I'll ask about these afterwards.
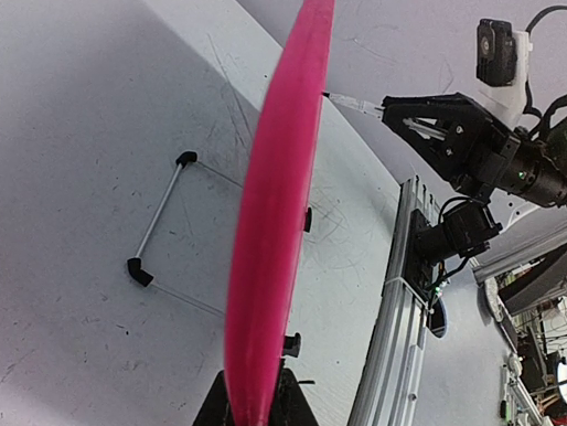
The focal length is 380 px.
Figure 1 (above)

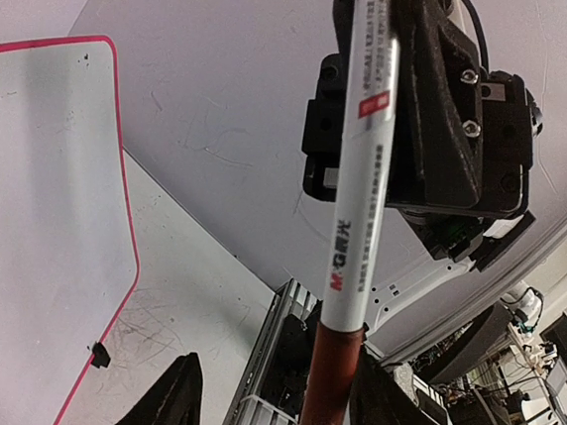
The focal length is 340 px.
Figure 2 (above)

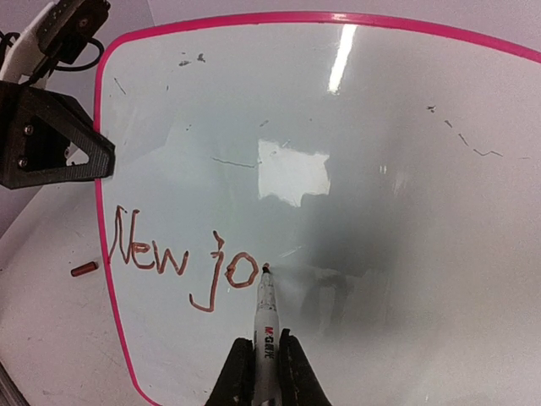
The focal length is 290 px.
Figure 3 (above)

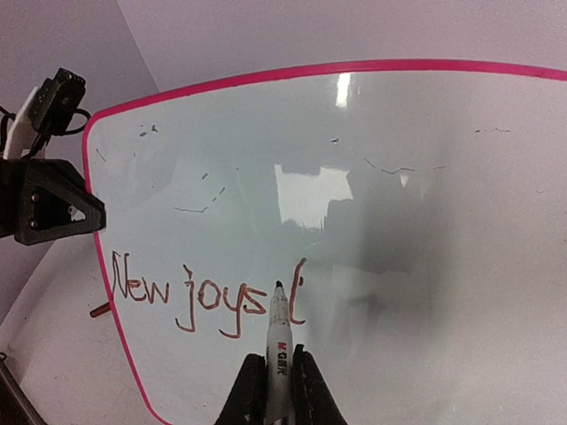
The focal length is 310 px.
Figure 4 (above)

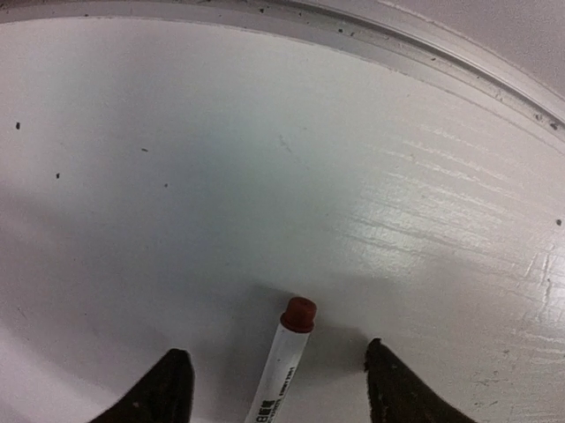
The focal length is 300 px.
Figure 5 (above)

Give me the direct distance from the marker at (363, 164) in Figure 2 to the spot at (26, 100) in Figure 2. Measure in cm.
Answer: 23.5
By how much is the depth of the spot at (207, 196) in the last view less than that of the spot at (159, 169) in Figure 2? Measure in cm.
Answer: 55.3
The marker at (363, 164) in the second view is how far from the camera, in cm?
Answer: 6.4
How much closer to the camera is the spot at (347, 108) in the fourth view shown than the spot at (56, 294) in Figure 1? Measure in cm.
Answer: 9.2
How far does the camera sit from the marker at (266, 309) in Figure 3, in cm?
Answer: 11.5
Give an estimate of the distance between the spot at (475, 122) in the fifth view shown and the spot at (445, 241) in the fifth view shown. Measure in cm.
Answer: 4.0
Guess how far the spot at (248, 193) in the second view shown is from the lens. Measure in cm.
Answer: 63.7
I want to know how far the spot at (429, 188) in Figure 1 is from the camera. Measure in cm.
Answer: 78.0
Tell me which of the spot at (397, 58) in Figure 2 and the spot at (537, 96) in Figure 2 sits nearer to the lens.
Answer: spot at (397, 58) in Figure 2
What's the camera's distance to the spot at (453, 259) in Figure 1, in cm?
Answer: 67.6
